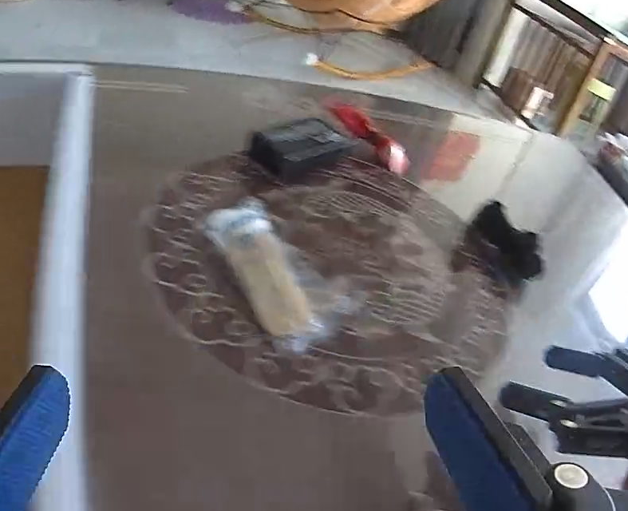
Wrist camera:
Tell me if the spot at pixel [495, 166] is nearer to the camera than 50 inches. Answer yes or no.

yes

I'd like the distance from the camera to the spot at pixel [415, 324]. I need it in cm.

~43.4 centimeters

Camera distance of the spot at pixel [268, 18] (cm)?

~238.2 centimeters

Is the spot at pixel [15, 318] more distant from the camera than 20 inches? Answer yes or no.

no

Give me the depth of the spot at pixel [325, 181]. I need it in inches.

~21.7 inches

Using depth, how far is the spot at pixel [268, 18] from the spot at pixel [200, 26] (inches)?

~14.9 inches

